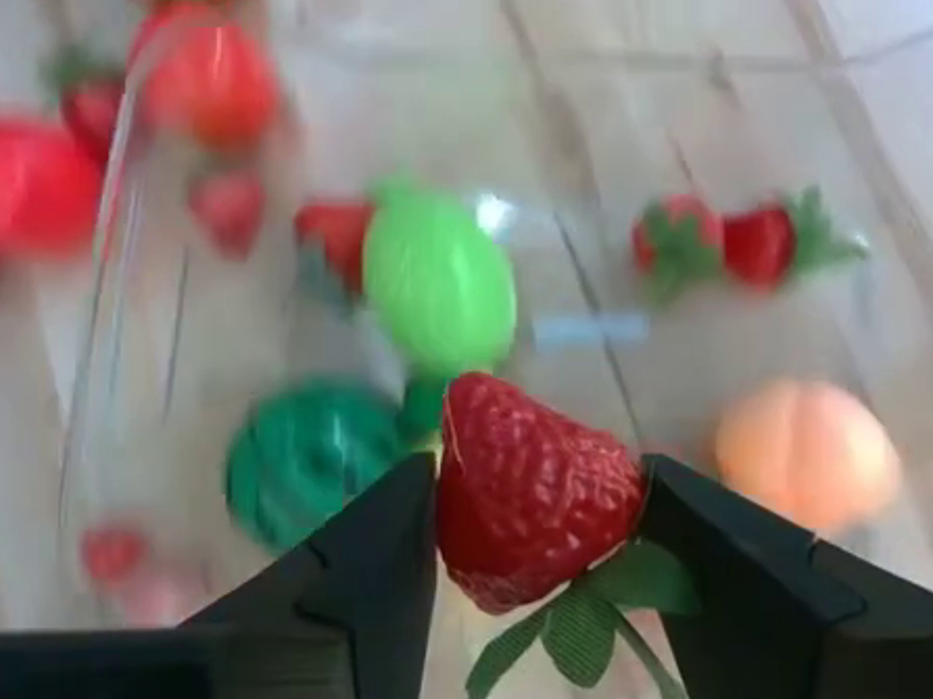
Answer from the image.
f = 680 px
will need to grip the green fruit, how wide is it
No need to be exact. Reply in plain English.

Maybe 0.05 meters.

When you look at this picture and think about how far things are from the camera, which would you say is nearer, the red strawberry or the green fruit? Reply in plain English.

The closer one is the red strawberry.

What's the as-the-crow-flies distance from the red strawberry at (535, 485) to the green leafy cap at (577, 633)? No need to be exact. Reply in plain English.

About 0.02 meters.

